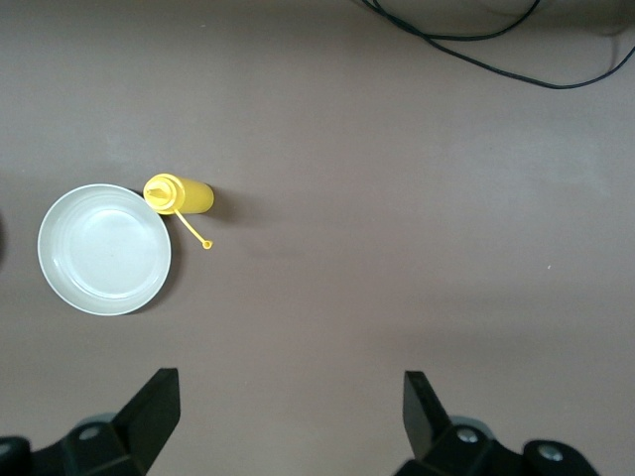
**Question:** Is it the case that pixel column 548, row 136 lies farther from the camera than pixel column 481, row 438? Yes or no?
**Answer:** yes

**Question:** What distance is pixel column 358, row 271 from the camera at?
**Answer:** 23.3 in

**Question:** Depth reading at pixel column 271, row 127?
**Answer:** 22.6 in

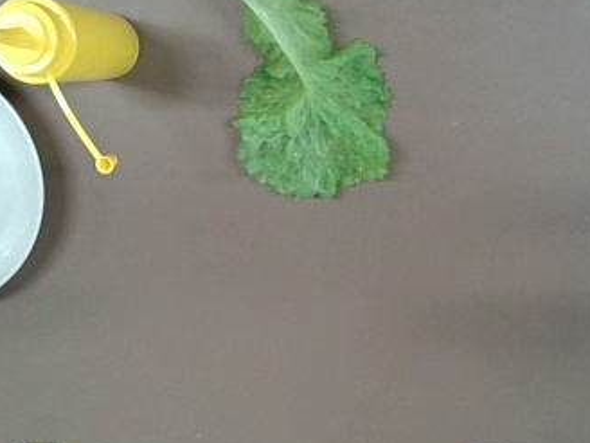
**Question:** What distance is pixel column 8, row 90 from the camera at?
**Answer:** 20.5 in

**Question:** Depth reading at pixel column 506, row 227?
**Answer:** 20.6 in

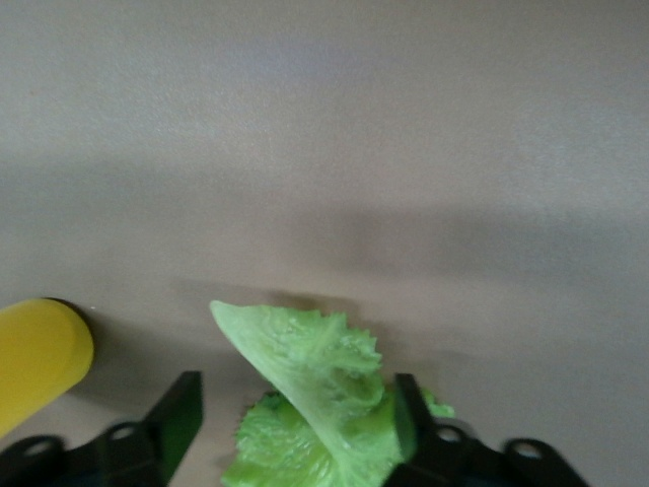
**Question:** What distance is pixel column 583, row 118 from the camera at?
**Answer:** 6.4 in

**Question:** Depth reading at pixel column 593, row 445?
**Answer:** 7.4 in

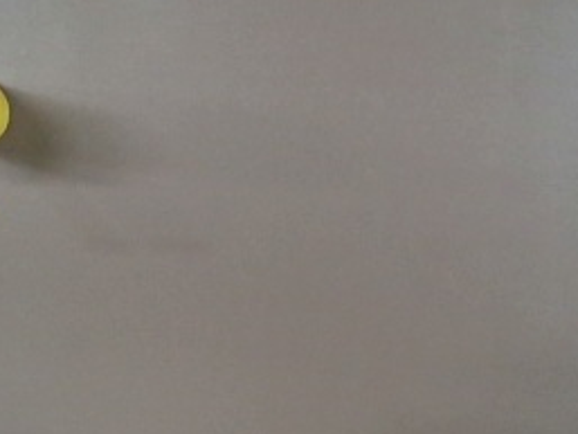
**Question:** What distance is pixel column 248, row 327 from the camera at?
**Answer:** 23.3 in

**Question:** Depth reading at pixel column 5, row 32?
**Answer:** 22.6 in

